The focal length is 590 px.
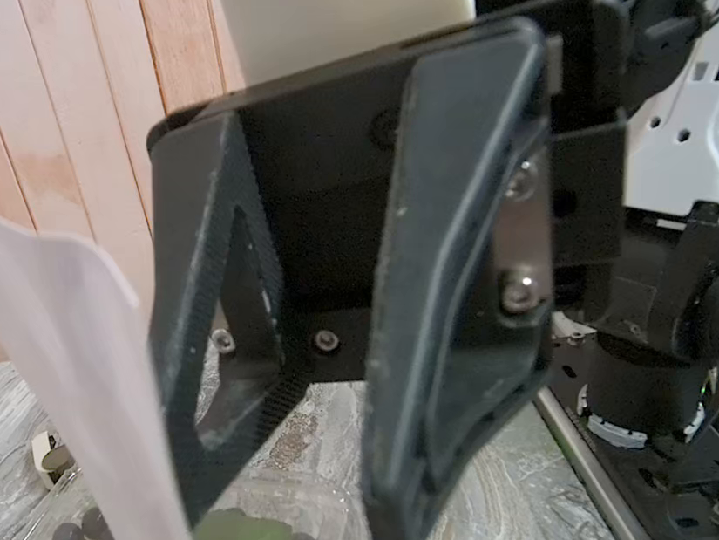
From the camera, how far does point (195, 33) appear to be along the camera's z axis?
1.961 feet

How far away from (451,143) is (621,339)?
33.9cm

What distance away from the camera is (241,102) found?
0.416ft

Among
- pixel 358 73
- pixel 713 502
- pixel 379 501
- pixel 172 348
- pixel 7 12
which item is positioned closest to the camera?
pixel 379 501

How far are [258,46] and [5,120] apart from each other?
581 mm

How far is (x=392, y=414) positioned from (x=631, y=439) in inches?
15.23

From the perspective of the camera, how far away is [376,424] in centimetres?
7.8

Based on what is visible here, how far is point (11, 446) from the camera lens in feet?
1.548

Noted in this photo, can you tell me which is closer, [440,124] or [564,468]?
[440,124]

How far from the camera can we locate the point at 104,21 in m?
0.576

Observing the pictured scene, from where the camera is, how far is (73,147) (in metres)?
0.609

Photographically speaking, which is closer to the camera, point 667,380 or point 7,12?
point 667,380

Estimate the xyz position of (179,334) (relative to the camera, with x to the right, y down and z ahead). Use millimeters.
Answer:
(-31, 10, 98)

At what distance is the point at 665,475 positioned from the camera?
393 mm

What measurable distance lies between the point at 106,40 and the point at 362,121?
0.559m

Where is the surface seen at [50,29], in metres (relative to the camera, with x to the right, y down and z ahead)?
(-0.307, -0.225, 0.568)

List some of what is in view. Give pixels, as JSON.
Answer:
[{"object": "white sticker sheet", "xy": [76, 346]}]

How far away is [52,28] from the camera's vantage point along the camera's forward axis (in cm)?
56.9
